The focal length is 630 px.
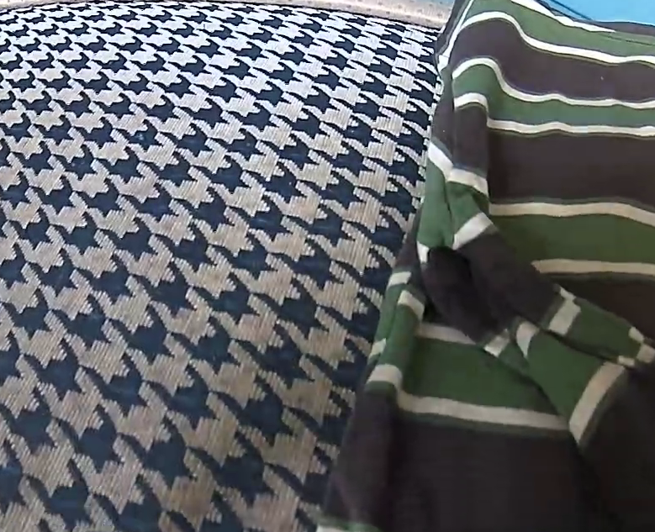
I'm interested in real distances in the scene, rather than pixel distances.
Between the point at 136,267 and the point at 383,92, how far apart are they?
163 mm

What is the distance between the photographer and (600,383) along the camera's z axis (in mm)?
185

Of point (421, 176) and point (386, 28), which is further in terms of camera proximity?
point (386, 28)

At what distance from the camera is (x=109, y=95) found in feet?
1.029

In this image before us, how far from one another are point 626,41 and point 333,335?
255 mm

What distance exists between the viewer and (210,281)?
23.3cm

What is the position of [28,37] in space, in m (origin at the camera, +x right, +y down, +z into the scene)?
(-0.196, -0.163, 0.369)

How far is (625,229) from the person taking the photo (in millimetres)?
235

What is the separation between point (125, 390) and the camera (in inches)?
7.75

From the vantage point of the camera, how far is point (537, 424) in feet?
0.611

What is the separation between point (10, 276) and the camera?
0.760 feet

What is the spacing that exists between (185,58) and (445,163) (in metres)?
0.184

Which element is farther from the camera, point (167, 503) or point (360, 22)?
point (360, 22)

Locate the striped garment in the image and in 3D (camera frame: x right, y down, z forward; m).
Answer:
(583, 250), at (0.099, -0.009, 0.230)

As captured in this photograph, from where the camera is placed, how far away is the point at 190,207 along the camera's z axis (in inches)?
10.12

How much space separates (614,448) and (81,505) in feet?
0.539

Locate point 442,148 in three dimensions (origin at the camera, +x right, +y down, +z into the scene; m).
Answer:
(0.044, -0.046, 0.238)

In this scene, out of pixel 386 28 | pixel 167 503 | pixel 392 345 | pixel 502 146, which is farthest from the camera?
pixel 386 28
